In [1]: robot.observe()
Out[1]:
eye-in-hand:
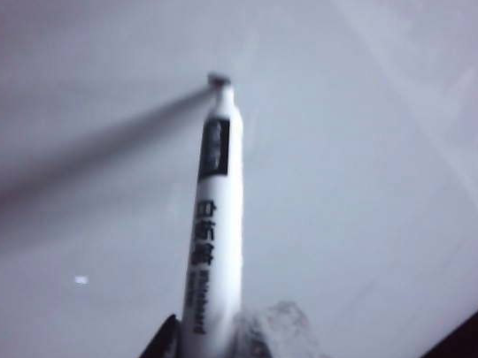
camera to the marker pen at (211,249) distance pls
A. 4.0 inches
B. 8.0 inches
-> A
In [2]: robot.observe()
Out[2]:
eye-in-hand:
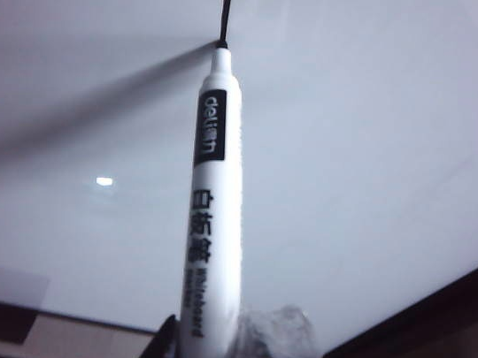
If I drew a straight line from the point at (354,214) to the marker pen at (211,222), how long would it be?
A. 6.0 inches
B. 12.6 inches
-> A
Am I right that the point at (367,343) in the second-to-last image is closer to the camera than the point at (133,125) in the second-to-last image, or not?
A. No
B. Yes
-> A
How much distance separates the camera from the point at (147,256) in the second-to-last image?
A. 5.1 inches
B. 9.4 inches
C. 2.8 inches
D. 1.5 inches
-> B
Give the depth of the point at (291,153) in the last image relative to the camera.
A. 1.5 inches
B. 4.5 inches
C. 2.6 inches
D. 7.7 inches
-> D
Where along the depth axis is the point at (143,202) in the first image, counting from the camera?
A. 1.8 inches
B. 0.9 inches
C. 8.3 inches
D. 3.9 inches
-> C
